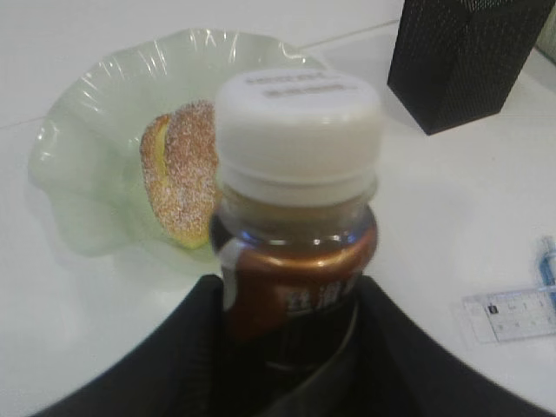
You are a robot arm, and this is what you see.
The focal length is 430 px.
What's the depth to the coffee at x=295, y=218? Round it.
The camera is 8 cm from the coffee at x=295, y=218.

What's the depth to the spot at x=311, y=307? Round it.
The camera is 9 cm from the spot at x=311, y=307.

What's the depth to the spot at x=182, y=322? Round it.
The camera is 9 cm from the spot at x=182, y=322.

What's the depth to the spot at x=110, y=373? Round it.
The camera is 7 cm from the spot at x=110, y=373.

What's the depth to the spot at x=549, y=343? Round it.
The camera is 25 cm from the spot at x=549, y=343.

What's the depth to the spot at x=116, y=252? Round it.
The camera is 30 cm from the spot at x=116, y=252.

